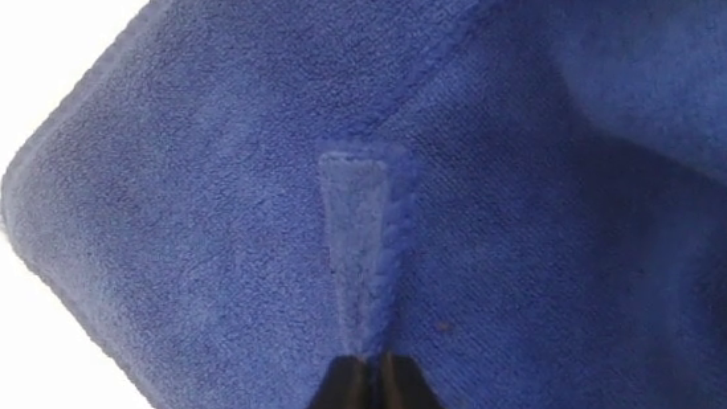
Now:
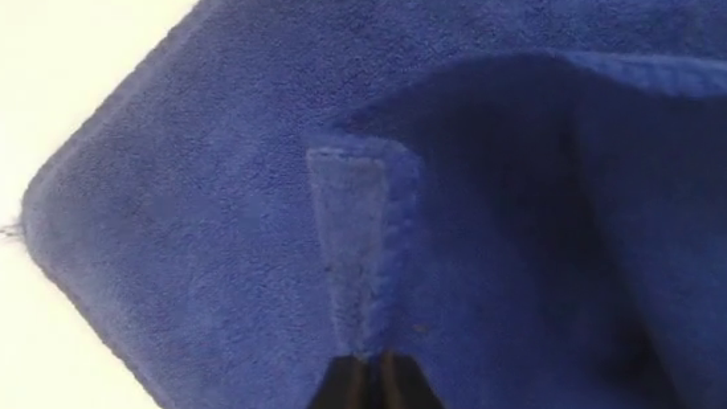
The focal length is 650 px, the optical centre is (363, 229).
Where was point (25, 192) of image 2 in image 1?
[3, 177]
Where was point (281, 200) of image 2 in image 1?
[278, 184]
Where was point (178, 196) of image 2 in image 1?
[166, 181]
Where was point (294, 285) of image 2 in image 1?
[295, 277]
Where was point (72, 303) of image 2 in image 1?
[57, 298]
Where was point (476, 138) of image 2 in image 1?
[495, 111]
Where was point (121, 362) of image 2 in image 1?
[112, 360]
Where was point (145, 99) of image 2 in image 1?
[126, 74]
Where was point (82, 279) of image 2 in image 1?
[67, 272]
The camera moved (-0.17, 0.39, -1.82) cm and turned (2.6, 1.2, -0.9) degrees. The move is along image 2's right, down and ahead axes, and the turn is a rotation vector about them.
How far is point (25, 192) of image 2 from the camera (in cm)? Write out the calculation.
Match in image 1: (3, 177)
Lens distortion: small
Without the rotation = (3, 177) rotated by (-2.6, -1.2, 0.9) degrees = (-13, 200)
Parallax in x = -13 - 25 = -38 px
Pixels from centre = -13 - 363 = -376 px
Depth = (focal length * move right - pixels from centre * move ahead) / parallax = (650 * (-0.17) - (-376) * (-1.82)) / (-38) = (-110.5 - 684.32) / (-38) = -794.82 / (-38) = 20.9 cm
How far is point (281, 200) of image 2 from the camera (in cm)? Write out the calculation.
Match in image 1: (278, 184)
Lens distortion: small
Without the rotation = (278, 184) rotated by (-2.6, -1.2, 0.9) degrees = (265, 212)
Parallax in x = 265 - 281 = -16 px
Pixels from centre = 265 - 363 = -98 px
Depth = (focal length * move right - pixels from centre * move ahead) / parallax = (650 * (-0.17) - (-98) * (-1.82)) / (-16) = (-110.5 - 178.36) / (-16) = -288.86 / (-16) = 18.1 cm
